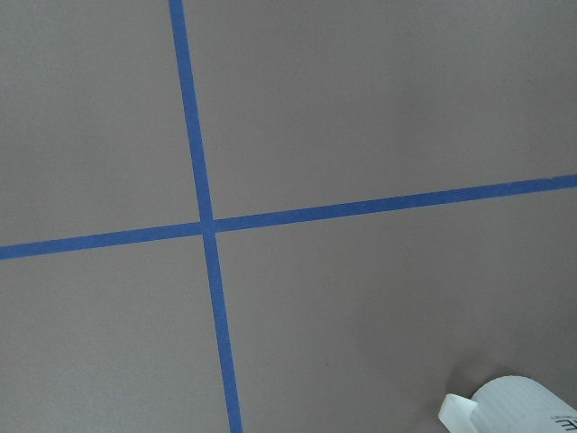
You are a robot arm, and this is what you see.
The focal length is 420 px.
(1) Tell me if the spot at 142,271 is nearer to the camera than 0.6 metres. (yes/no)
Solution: yes
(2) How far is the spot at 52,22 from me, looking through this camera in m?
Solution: 0.300 metres
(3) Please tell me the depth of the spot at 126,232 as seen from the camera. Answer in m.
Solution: 0.315 metres
